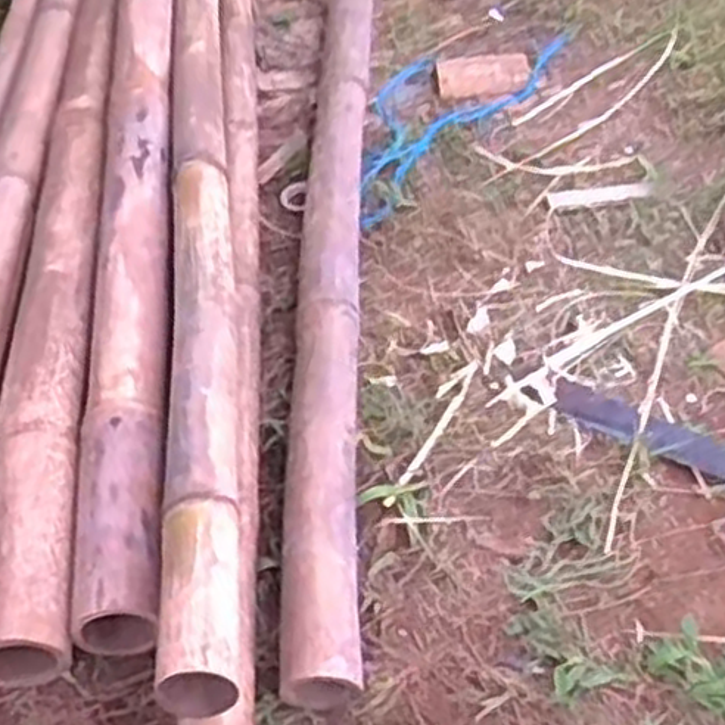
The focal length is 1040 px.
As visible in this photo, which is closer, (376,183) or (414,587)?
(414,587)

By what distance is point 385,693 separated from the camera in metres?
0.858

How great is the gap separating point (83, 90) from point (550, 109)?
2.199ft

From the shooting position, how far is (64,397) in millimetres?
1072

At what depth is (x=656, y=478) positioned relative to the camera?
0.989 metres

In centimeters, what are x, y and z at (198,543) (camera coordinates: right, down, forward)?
(-13.4, 14.9, 84.5)

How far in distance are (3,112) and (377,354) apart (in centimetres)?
74.4

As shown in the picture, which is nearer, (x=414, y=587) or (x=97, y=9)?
(x=414, y=587)

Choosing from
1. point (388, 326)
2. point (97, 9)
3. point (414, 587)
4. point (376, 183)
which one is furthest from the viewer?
point (97, 9)

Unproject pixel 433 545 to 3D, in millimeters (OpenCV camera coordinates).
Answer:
(69, 175, 968)

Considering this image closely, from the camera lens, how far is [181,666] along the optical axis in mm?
752

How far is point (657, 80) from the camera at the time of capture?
1.525m

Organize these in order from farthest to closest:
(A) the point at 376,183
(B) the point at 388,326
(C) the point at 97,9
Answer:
(C) the point at 97,9 → (A) the point at 376,183 → (B) the point at 388,326

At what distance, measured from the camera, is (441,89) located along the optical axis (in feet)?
5.165

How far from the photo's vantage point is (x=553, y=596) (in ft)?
3.005

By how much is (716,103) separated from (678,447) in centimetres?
66.4

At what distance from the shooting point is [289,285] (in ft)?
4.155

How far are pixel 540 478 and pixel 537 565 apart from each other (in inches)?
4.43

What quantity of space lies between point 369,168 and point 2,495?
658 mm

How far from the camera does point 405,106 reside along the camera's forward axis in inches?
60.89

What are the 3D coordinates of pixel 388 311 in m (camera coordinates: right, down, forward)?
(0.032, -0.057, 1.225)

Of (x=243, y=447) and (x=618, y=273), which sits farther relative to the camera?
(x=618, y=273)

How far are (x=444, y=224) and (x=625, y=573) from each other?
0.572 metres
